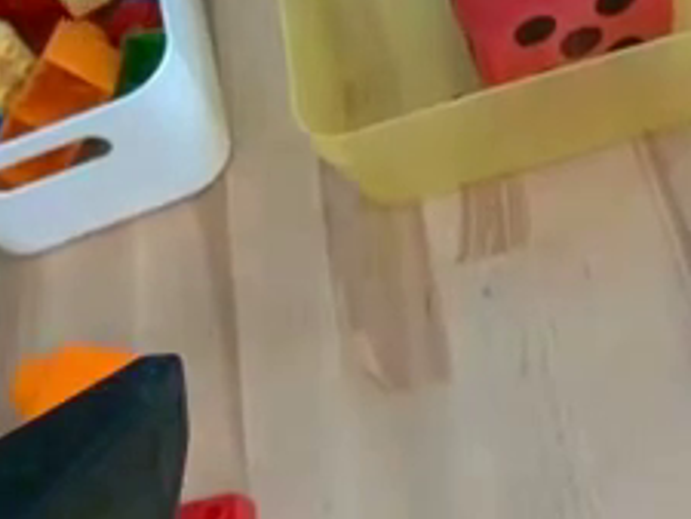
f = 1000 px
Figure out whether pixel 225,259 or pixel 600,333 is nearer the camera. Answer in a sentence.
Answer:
Between pixel 225,259 and pixel 600,333, the nearer to the camera turns out to be pixel 600,333.
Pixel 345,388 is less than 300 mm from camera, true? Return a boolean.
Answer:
False
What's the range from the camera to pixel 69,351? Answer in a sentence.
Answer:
Relative to the camera, pixel 69,351 sits at a depth of 409 mm.
